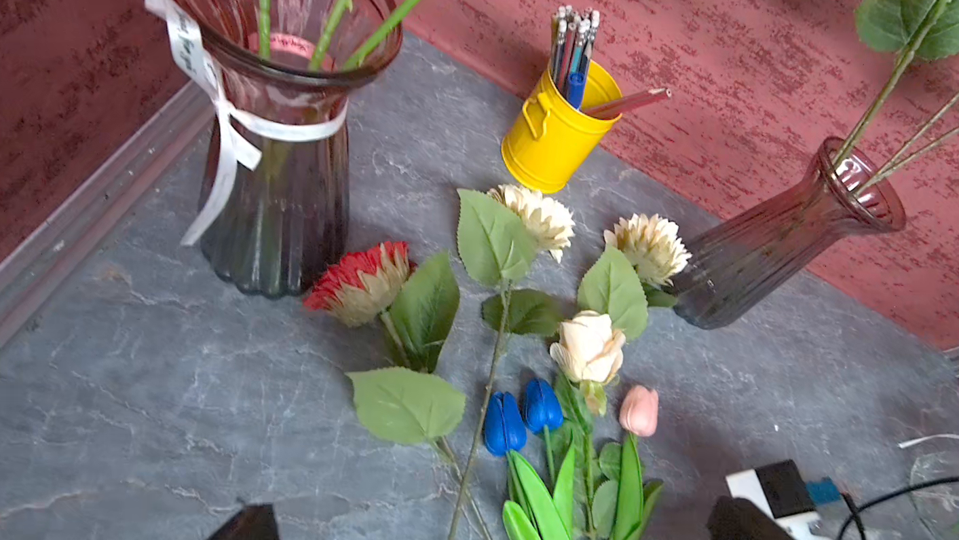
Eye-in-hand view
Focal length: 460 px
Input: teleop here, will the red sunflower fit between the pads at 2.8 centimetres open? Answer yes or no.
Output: No
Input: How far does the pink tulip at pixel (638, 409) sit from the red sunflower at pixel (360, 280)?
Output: About 27.3 centimetres
